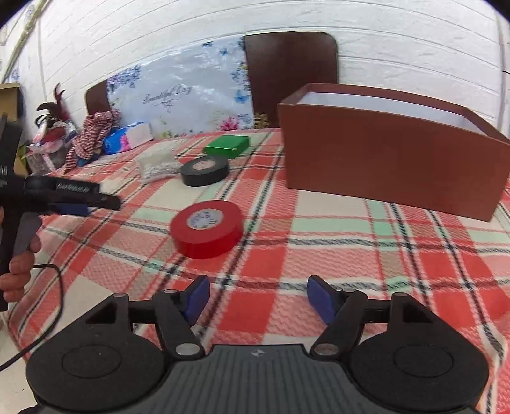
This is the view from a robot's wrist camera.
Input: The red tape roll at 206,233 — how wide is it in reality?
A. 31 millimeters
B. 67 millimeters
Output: B.
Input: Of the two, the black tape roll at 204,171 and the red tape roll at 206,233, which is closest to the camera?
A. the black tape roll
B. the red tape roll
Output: B.
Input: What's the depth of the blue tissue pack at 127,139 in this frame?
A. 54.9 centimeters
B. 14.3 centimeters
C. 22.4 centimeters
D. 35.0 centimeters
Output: A.
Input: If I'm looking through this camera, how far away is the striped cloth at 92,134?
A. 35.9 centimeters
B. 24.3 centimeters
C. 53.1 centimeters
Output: C.
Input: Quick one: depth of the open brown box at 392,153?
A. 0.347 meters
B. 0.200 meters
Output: B.
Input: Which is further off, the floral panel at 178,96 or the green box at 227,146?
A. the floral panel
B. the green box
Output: A.
